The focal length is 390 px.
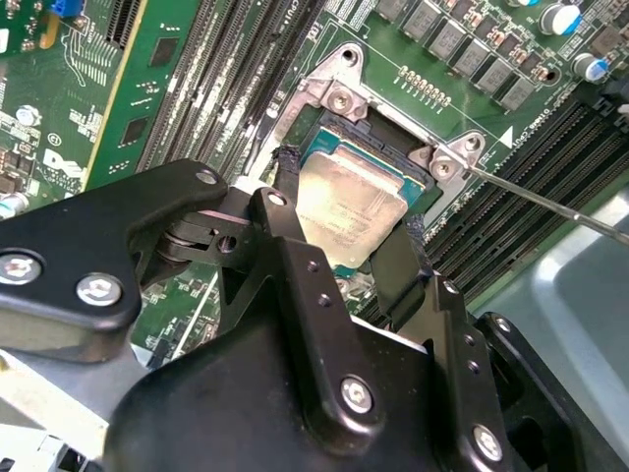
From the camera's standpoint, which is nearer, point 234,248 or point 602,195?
point 234,248

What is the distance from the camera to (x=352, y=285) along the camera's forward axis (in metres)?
0.183

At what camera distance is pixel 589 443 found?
83 millimetres

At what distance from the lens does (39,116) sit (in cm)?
14.9

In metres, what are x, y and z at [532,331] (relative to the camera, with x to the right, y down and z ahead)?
(0.091, 0.041, 0.161)

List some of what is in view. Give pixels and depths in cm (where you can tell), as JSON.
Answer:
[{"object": "cpu", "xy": [349, 202], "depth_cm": 14.5}, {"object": "socket", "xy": [392, 147], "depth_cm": 14.8}, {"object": "thin locking lever", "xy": [550, 202]}]

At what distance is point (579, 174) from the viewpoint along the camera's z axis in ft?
0.485

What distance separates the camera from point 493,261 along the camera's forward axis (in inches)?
6.79

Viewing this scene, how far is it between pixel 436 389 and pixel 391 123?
0.314ft

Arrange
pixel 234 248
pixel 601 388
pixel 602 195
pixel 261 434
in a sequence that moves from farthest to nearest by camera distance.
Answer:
pixel 602 195, pixel 601 388, pixel 234 248, pixel 261 434

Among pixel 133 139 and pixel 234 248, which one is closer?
pixel 234 248

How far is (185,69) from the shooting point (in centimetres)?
13.3

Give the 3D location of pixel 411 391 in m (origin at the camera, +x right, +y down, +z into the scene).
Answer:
(0.020, 0.032, 0.078)

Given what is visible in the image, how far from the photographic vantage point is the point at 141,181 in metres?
0.090

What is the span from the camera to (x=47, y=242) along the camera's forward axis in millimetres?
63

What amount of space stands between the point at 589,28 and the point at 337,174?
0.092 meters

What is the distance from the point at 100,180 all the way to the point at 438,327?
0.391 feet

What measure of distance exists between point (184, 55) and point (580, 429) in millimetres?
152
